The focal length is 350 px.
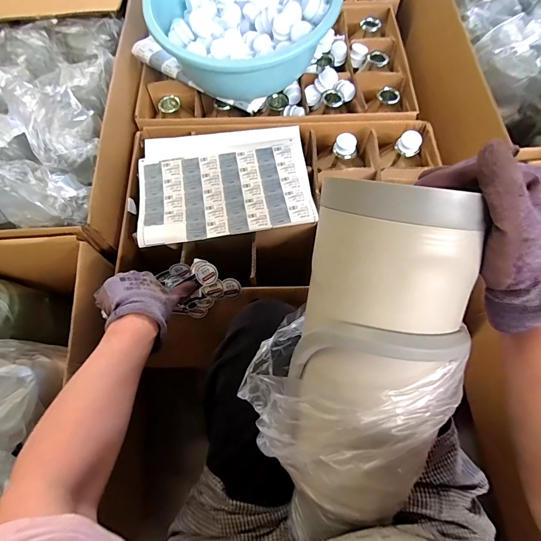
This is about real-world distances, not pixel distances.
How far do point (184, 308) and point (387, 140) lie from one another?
0.526 meters

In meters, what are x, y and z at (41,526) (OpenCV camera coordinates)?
(-0.151, 0.168, 0.225)

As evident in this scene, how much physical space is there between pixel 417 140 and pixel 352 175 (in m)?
0.143

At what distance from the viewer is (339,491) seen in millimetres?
313

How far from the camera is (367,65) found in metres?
0.793

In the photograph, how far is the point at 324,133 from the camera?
715mm

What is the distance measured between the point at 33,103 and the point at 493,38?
86.0cm

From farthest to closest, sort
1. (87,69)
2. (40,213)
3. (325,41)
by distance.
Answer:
(325,41), (87,69), (40,213)

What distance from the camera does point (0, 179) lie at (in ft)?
1.732

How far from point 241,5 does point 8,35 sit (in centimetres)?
49.7

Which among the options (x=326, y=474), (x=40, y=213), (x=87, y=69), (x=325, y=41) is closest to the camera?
(x=326, y=474)

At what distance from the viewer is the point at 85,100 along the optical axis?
0.681 m

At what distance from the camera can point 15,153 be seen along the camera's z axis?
0.636 m

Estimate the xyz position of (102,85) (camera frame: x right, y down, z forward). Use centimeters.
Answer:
(-34.0, -37.3, 68.1)

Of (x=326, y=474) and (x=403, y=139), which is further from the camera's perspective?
(x=403, y=139)

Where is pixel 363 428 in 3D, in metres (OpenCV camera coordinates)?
(0.074, 0.127, 0.288)

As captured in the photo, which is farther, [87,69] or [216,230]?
[87,69]

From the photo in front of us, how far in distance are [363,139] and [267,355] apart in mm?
542

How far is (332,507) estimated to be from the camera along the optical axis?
0.324 metres

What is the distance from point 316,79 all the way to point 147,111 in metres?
0.382

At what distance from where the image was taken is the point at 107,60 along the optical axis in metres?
0.669

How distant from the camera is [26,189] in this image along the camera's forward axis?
54.5cm

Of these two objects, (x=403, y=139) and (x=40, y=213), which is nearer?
(x=40, y=213)
